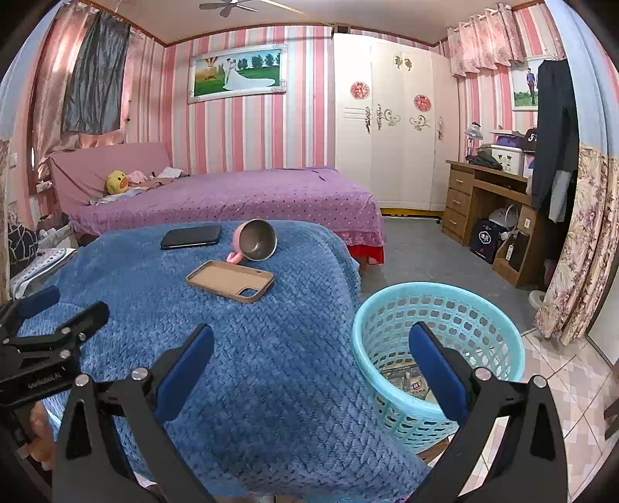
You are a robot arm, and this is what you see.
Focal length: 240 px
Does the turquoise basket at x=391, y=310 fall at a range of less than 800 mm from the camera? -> Yep.
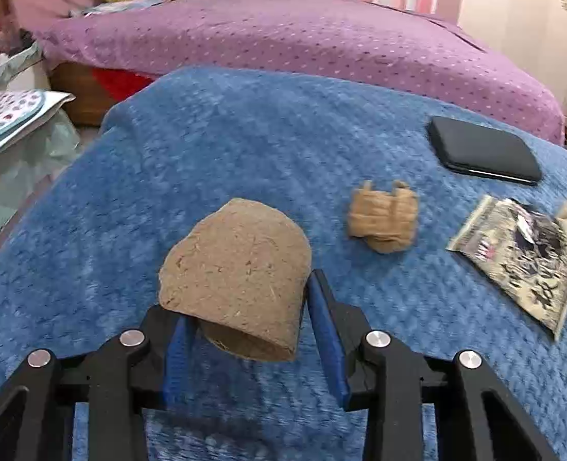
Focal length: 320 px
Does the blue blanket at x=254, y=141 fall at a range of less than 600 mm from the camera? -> Yep.
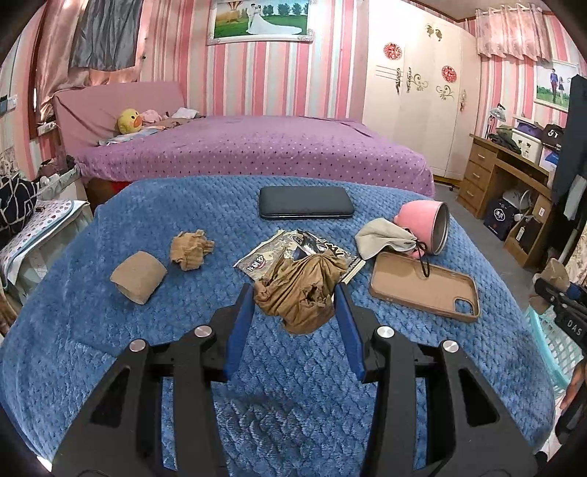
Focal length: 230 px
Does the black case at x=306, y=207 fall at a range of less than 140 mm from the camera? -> Nope.
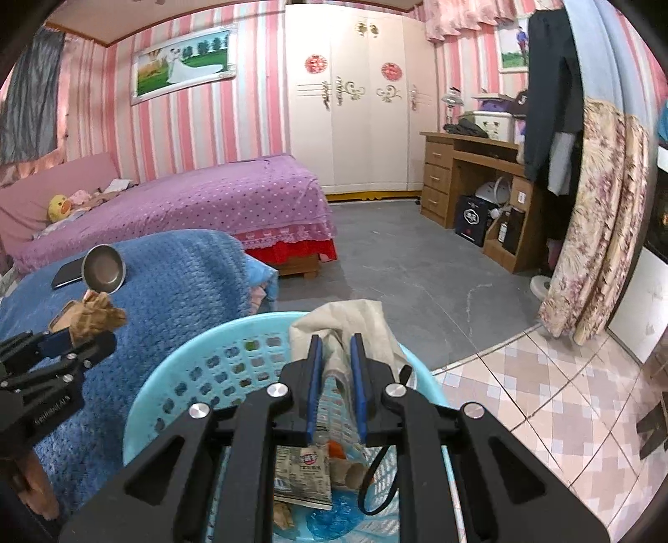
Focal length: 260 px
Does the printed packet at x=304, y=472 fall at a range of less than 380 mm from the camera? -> Yep.
